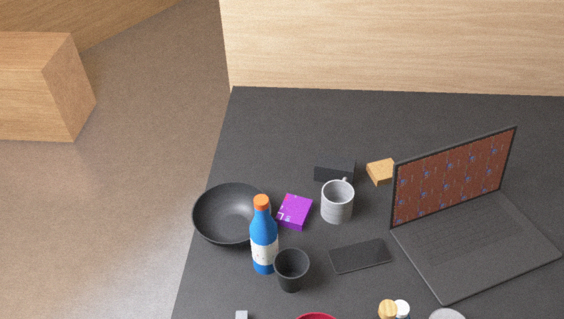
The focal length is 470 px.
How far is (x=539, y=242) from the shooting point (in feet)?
3.640

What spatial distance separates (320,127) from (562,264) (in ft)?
2.365

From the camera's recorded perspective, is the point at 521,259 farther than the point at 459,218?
No

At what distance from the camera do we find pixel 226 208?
120.7 cm

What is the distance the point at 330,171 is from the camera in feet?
4.063

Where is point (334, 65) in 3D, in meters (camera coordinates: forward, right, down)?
(1.510, 0.168, -0.302)

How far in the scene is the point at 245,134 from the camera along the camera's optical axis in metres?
1.422

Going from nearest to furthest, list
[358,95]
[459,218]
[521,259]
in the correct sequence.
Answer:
[521,259] < [459,218] < [358,95]

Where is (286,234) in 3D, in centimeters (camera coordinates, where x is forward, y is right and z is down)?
(115.7, 1.2, 18.4)

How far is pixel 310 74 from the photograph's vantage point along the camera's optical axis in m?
1.543

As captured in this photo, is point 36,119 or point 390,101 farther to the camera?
point 36,119

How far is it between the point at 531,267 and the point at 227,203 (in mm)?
731

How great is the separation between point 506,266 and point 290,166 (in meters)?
0.593

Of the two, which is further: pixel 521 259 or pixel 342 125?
pixel 342 125

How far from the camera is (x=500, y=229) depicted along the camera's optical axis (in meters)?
1.136

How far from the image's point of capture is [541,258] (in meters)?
1.078

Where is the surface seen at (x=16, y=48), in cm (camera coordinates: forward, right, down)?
(248.7, -140.3, -59.0)

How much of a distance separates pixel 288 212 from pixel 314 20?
60.2 centimetres

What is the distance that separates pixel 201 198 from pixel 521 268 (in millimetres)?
762

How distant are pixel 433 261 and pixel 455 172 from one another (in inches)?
8.53

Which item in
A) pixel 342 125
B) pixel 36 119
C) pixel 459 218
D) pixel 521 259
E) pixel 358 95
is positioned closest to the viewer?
pixel 521 259

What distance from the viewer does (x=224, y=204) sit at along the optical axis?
1207mm

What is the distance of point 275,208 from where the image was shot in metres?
1.216
